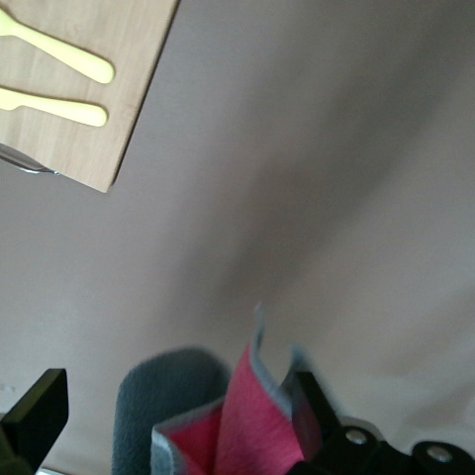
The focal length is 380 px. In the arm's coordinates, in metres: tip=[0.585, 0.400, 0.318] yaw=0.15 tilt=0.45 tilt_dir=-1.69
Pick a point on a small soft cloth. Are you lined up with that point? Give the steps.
Small soft cloth: pixel (239, 434)
Spot straight below the gripper: (230, 145)
Error right in the picture ≈ 0.025 m
Error up in the picture ≈ -0.020 m
Picture right, in the arm's axes = (cos(yaw), sin(yaw)) = (cos(0.15), sin(0.15)) = (0.989, 0.149)
Picture up, in the arm's axes = (-sin(yaw), cos(yaw)) = (-0.149, 0.989)
Move = error right × picture right + error up × picture up = 0.025 × (0.989, 0.149) + (-0.020) × (-0.149, 0.989) = (0.028, -0.016) m
Goal = tip + move = (0.585, 0.400) + (0.028, -0.016) = (0.613, 0.384) m
Length of the move = √(0.028² + (-0.016)²) = 0.032 m
Lined up (within 0.02 m)? 0.032 ≥ 0.02, so no
